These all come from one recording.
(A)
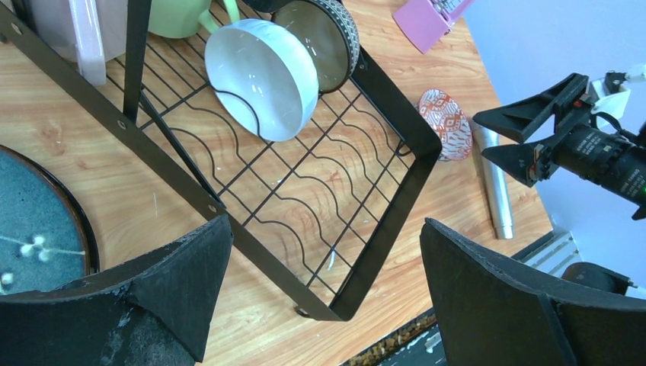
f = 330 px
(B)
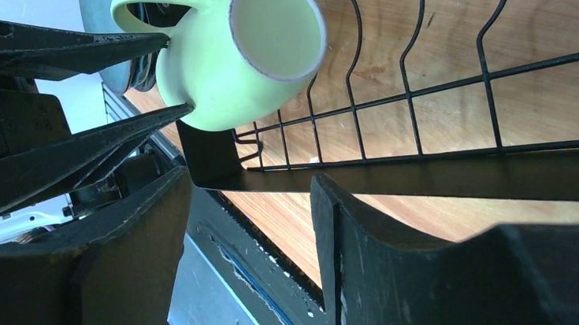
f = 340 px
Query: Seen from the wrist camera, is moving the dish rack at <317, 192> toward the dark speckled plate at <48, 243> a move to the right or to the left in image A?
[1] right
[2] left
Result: 2
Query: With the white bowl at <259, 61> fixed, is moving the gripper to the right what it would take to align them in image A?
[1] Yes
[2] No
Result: 2
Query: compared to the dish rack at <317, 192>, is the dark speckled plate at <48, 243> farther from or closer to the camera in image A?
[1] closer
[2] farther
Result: 1
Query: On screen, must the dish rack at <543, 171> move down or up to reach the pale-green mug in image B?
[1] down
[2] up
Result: 2
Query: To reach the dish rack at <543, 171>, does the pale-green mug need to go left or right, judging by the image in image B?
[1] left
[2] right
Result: 2
